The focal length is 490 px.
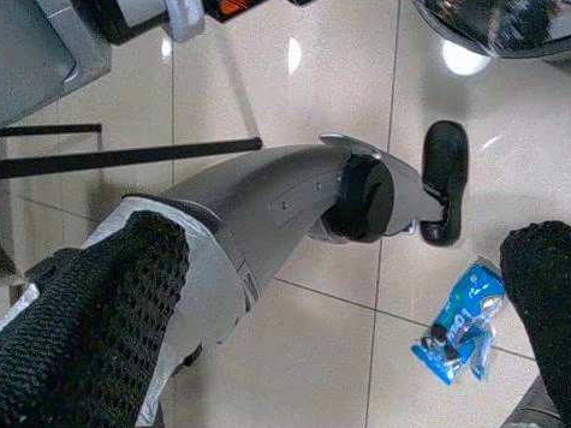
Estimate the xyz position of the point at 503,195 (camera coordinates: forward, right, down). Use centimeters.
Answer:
(64.4, 29.8, -2.6)

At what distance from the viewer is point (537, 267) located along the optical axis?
9.3 centimetres

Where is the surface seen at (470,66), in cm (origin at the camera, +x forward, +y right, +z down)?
(64.4, 25.5, -20.3)

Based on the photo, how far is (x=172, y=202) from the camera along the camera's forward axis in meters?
0.28

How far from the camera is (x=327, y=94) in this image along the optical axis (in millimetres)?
793

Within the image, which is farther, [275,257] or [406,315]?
[406,315]

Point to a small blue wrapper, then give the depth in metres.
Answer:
(461, 330), 0.689 metres

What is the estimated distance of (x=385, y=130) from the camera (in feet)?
2.42

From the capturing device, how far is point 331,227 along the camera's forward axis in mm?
427

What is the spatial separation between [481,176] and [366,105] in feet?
0.69

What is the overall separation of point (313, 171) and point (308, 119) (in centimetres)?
46.4

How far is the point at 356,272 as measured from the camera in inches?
32.42

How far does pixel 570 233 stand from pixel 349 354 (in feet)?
2.58

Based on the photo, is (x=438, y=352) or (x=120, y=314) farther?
(x=438, y=352)

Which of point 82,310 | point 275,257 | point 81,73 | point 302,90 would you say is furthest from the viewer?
point 302,90

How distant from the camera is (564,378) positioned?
7.8cm

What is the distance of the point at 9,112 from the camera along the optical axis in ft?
0.56
